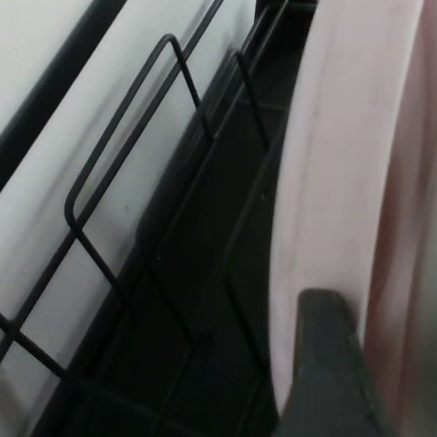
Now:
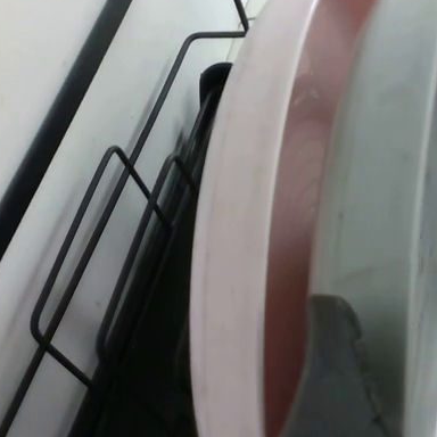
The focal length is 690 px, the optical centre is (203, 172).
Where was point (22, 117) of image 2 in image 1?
out of view
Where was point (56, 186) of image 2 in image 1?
[102, 68]
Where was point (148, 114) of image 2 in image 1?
[203, 15]
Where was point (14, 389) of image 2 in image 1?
[36, 278]
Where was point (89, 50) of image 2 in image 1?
out of view
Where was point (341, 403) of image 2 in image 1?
on the gripper
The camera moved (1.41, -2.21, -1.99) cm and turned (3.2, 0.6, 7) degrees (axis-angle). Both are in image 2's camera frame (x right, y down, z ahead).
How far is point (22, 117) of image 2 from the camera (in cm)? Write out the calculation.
Match in image 1: out of view, so can't triangulate
Estimated depth ≈ 22.9 cm
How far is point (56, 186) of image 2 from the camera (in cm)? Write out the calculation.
Match in image 1: (102, 68)
Lens distortion: small
With the camera's turn undone = (102, 68) rotated by (-3.2, -0.6, -7) degrees = (86, 120)
Shift in y = 120 - 186 = -66 px
Pixels from centre = 120 - 172 = -52 px
Depth = (focal length · move down - pixels from centre · move ahead) / shift = (690 · (-2.21) - (-52) · (-1.99)) / (-66) = (-1524.9 - 103.48) / (-66) = -1628.38 / (-66) = 24.7 cm
